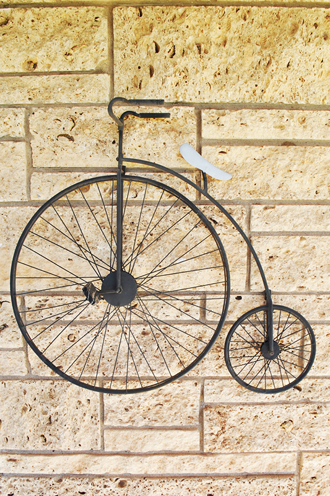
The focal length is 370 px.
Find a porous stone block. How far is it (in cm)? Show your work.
Pixel: (151, 440)
Endpoints: (104, 440), (198, 440)
Span in the image = 198 - 104 = 94 px
Actual span ~ 20.7 cm
Distance from the camera = focal length * actual span / span in the image = 370 * 20.7 / 94 = 81.5 cm
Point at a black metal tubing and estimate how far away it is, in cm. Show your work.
Pixel: (223, 211)
Endpoints: (124, 157), (271, 324)
Span in the image = sqrt((271 - 124)**2 + (324 - 157)**2) = 222 px
Actual span ~ 43.8 cm
Distance from the camera = focal length * actual span / span in the image = 370 * 43.8 / 222 = 73.0 cm
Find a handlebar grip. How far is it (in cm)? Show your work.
Pixel: (147, 102)
Endpoints: (128, 101), (163, 102)
Span in the image = sqrt((163 - 128)**2 + (102 - 101)**2) = 35 px
Actual span ~ 6.4 cm
Distance from the camera = focal length * actual span / span in the image = 370 * 6.4 / 35 = 67.7 cm
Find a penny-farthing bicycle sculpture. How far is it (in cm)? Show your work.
Pixel: (144, 286)
Endpoints: (28, 224), (308, 371)
Span in the image = sqrt((308 - 28)**2 + (371 - 224)**2) = 316 px
Actual span ~ 67.2 cm
Distance from the camera = focal length * actual span / span in the image = 370 * 67.2 / 316 = 78.7 cm
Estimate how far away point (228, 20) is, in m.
0.739
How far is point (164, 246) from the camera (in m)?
0.781
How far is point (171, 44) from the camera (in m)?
0.743
